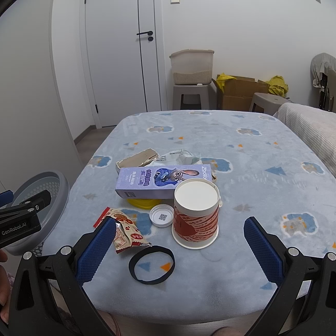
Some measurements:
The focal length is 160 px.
### Please tell me whether the upturned red paper cup near (195,214) or the purple carton near (160,181) is farther from the camera.
the purple carton

### Please tell me whether the point at (120,138) or the white cap near (162,215) is farther from the camera.
the point at (120,138)

### Please tell me whether the crumpled wrapper near (177,156) or the bin near (193,67) is farther from the camera.
the bin

### Please tell me whether the blue blanket-covered table near (258,165) or the snack wrapper near (126,229) is farther from the camera.
the blue blanket-covered table

### Please tell me whether the torn cardboard box near (137,159) or the white door near (118,64) is farther from the camera.
the white door

### Please tell me whether the point at (56,188) or the yellow lid near (139,203) is farther from the camera.
the point at (56,188)

### Checking: how far is the purple carton near (160,181) from the upturned red paper cup near (195,214)?
88mm

### Which object lies further away from the lens, the point at (252,139) or the point at (123,224)?
the point at (252,139)

